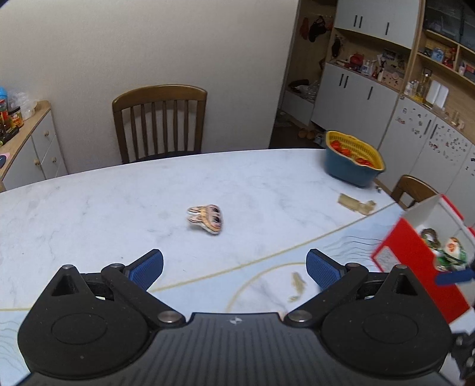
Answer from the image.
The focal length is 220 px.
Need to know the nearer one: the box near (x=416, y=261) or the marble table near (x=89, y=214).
box
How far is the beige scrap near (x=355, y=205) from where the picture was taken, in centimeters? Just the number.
45
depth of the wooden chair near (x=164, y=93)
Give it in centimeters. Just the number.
92
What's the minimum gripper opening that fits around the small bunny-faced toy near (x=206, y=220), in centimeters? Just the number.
6
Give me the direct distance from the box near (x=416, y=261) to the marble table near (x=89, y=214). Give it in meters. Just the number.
0.57
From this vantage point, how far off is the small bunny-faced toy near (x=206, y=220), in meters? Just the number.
0.34
